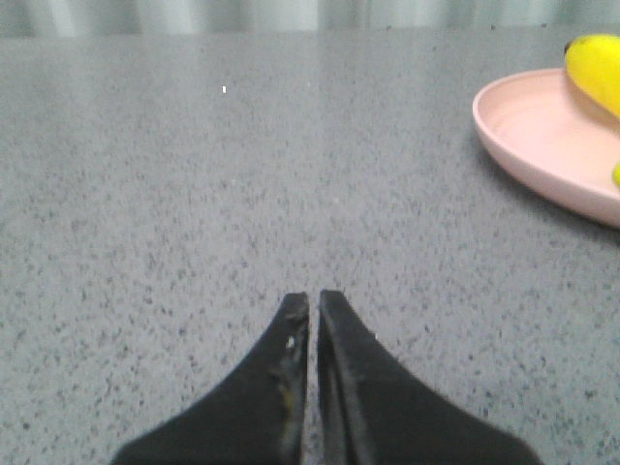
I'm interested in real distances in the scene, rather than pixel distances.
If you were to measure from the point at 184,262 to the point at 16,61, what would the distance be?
0.423 meters

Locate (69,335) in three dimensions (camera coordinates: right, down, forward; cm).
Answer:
(-9.3, 4.7, 18.5)

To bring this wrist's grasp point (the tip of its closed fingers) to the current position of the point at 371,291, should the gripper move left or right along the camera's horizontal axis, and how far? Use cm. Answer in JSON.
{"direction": "right", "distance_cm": 2.6}

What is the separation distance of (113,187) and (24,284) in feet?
0.279

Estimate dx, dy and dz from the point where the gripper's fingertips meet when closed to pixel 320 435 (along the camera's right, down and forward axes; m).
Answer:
(0.003, 0.038, 0.037)

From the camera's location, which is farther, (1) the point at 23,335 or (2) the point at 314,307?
(1) the point at 23,335

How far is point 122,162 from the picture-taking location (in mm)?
309

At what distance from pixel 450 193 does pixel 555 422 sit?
0.465ft

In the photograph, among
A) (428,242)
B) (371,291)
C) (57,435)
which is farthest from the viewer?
(428,242)

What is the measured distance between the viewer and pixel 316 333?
0.106 metres

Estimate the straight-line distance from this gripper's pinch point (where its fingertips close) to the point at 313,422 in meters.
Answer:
0.054

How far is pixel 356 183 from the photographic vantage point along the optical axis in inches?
11.13

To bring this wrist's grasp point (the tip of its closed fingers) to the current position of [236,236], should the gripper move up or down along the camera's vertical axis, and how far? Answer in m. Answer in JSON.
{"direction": "up", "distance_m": 0.021}

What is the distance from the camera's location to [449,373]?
0.554ft

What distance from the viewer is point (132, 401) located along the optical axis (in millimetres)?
161

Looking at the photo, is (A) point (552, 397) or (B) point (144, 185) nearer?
(A) point (552, 397)

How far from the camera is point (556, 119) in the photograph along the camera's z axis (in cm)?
34.1

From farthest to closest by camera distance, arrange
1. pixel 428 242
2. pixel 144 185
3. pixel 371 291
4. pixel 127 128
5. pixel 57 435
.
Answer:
pixel 127 128 > pixel 144 185 > pixel 428 242 > pixel 371 291 > pixel 57 435

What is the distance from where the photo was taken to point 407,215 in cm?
25.2

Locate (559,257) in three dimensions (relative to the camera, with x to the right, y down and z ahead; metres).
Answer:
(0.115, 0.020, 0.222)

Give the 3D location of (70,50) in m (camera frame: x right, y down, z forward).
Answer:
(-0.269, -0.182, 0.540)

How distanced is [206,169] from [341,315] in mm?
218

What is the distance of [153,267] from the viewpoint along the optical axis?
0.718ft

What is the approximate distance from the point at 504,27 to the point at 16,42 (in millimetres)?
599

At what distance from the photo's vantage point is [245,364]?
0.079 meters

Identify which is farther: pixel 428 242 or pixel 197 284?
pixel 428 242

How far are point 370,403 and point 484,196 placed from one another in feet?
0.732
